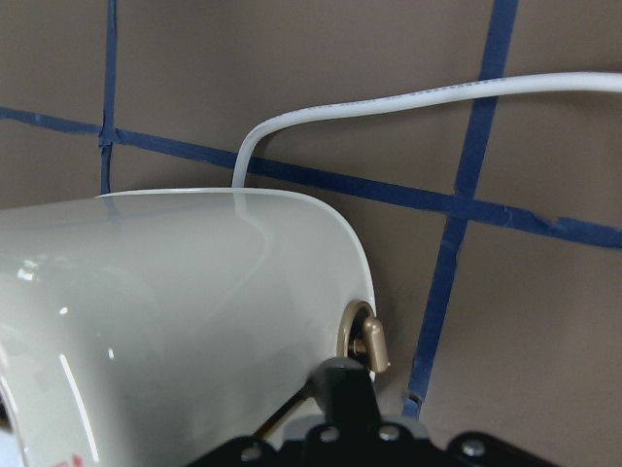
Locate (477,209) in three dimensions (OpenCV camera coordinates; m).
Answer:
(0.078, -0.011, 0.213)

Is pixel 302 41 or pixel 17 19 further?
pixel 17 19

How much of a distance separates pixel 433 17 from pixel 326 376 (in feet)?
0.55

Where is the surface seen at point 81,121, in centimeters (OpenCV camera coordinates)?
(-16.7, -8.1, 32.6)

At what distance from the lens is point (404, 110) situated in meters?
0.22

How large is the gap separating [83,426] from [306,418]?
0.06m

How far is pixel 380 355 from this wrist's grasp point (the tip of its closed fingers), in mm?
43

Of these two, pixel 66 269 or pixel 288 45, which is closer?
pixel 66 269

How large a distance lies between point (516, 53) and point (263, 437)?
18.4 cm

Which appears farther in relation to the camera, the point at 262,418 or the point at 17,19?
the point at 17,19

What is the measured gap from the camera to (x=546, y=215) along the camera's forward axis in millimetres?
200

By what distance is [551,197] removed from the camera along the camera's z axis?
19.8 cm

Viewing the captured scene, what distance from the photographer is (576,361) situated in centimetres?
20.4

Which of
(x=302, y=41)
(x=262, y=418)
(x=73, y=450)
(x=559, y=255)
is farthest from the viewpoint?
(x=302, y=41)

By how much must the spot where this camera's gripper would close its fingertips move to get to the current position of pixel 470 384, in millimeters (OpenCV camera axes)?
(68, 19, 68)

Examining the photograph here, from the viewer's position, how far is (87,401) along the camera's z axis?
111mm

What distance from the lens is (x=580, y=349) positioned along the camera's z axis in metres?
0.20

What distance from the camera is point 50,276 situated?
12.3 centimetres

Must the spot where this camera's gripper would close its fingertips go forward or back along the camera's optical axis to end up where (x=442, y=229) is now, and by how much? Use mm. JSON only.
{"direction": "forward", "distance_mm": 62}

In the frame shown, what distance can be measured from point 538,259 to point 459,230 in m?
0.04

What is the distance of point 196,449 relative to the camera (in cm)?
12.4

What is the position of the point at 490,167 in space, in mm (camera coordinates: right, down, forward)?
(81, -30, 208)

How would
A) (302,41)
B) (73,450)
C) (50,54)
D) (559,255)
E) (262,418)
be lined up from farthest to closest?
(50,54), (302,41), (559,255), (262,418), (73,450)

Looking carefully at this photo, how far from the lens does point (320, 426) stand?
0.12m

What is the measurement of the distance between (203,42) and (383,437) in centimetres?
24.1

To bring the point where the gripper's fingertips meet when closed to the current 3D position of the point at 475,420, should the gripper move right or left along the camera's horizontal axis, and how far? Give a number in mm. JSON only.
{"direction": "right", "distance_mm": 71}
